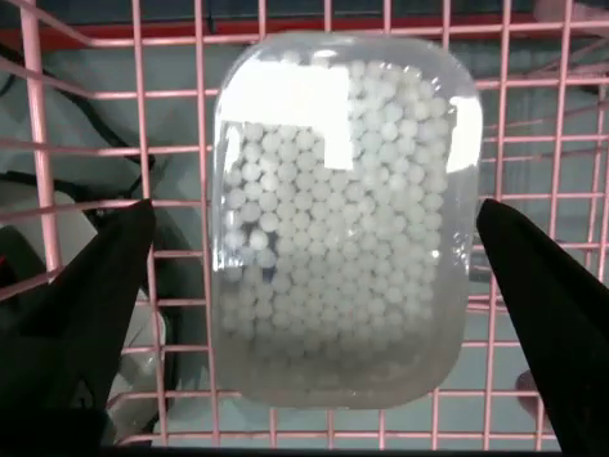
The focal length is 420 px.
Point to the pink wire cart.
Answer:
(30, 126)

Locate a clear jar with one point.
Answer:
[341, 218]

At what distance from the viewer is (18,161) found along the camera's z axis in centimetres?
81.7

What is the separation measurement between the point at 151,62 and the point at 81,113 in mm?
165

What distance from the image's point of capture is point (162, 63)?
0.752 meters

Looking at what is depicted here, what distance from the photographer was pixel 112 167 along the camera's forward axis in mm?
752

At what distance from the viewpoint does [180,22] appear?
661mm

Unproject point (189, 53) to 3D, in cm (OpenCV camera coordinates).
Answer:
(-20.8, -31.8, 75.1)

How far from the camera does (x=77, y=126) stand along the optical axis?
777mm

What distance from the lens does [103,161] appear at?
759 millimetres

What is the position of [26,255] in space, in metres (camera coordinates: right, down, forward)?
(-0.402, 0.039, 0.582)

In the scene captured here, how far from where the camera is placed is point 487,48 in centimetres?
70.2

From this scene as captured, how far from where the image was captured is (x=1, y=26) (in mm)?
671
